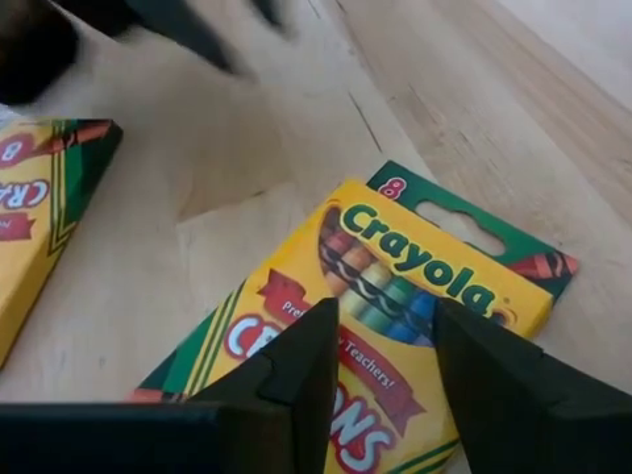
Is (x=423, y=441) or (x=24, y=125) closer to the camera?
(x=423, y=441)

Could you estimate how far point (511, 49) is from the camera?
0.166m

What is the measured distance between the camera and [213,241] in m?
0.143

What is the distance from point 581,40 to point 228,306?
0.552 ft

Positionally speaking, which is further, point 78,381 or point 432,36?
point 432,36

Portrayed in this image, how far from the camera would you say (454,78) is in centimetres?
16.3

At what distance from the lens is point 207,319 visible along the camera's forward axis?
114mm

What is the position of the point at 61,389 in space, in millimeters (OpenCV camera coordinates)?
(-72, 43, 126)

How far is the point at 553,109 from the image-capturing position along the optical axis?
147mm

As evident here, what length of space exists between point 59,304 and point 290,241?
0.079 metres

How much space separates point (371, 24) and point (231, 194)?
4.08 inches

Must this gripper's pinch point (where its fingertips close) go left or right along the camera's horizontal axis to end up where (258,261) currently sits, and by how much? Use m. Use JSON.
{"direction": "left", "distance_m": 0.036}

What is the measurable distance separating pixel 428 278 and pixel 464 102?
0.270 ft

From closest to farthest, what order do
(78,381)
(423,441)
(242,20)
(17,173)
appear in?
(423,441) → (78,381) → (17,173) → (242,20)

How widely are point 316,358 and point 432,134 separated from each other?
104mm

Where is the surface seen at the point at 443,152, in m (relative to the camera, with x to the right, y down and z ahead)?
(0.044, -0.030, 0.145)

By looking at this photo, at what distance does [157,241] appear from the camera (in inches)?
5.79

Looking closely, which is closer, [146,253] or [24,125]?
[146,253]

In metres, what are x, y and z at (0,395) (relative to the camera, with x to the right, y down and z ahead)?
(-0.090, 0.046, 0.128)

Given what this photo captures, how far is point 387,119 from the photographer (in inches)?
6.22

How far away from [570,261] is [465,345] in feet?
0.175

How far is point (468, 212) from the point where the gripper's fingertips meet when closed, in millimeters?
42

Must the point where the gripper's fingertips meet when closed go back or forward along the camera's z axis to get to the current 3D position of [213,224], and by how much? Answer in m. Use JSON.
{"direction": "forward", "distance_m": 0.038}

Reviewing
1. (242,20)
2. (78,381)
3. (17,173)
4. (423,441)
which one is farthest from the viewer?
(242,20)

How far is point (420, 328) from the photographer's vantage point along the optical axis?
0.102 meters

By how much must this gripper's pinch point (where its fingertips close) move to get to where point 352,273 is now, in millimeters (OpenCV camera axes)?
(-9, -11, 3)

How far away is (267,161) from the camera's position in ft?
0.515
